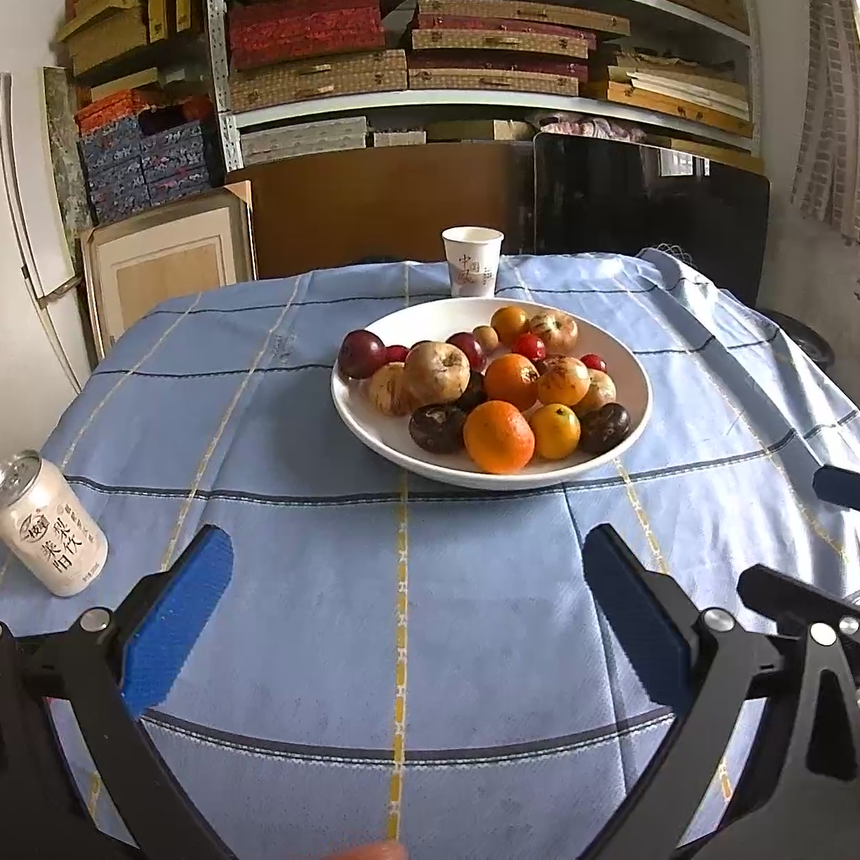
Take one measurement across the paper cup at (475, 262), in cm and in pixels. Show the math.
Real span ≈ 6.4 cm
Edges: (446, 262), (500, 262)
Apparent span = 500 − 446 = 54 px
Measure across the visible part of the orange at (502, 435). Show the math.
Real span ≈ 4.1 cm
Edges: (472, 461), (523, 418)
Apparent span = √((523 − 472)² + (461 − 418)²) = 67 px
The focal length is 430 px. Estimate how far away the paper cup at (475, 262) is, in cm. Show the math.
Distance = focal length × real span / apparent span = 430 × 6.4 / 54 = 51.0 cm
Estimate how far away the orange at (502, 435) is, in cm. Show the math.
Distance = focal length × real span / apparent span = 430 × 4.1 / 67 = 26.3 cm
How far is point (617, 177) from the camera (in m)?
1.064
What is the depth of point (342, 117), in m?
1.117
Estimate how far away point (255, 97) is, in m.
0.982
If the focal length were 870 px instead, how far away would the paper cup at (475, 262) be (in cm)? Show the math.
Distance = focal length × real span / apparent span = 870 × 6.4 / 54 = 103.1 cm
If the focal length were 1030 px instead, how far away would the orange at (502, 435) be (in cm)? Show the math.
Distance = focal length × real span / apparent span = 1030 × 4.1 / 67 = 63.0 cm
